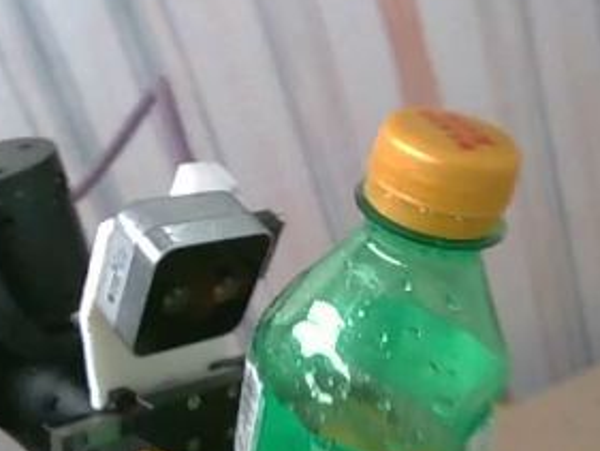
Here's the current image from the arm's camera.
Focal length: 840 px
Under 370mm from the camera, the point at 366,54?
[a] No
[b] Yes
[a] No
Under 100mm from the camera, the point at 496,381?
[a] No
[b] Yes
[a] No
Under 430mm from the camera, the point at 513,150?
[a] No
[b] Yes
[b] Yes
